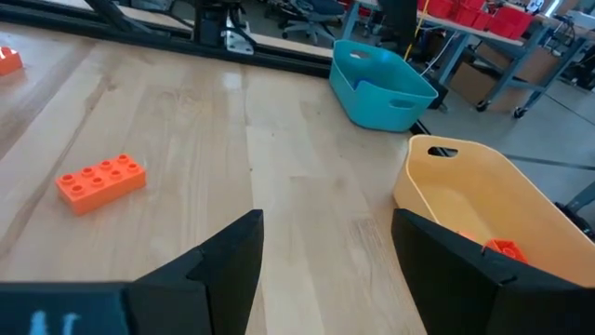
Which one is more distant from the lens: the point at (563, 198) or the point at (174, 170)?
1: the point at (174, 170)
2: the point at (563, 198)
2
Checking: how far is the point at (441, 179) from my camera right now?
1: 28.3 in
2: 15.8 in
2
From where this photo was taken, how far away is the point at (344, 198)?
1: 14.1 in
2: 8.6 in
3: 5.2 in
1
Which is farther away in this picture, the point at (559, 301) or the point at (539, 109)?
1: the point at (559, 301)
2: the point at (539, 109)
2
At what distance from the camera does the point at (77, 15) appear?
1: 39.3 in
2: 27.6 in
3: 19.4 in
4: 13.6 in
3
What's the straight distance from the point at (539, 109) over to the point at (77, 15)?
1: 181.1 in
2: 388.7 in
1
